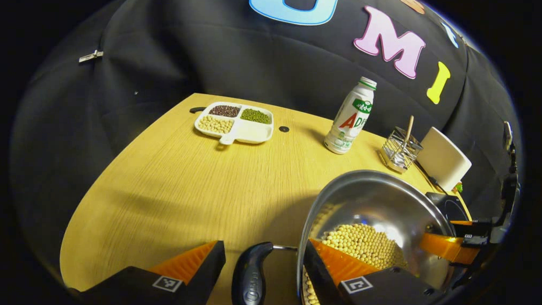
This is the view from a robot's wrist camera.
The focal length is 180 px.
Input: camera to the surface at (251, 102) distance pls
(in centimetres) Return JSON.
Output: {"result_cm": 51.8}
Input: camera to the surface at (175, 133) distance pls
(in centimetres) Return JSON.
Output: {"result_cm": 29.2}
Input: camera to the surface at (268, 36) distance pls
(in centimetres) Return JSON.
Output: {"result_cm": 43.6}
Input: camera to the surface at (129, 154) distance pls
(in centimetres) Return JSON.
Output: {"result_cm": 21.3}
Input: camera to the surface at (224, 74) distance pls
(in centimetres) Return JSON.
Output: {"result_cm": 49.0}
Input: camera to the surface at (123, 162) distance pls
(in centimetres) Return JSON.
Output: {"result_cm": 19.5}
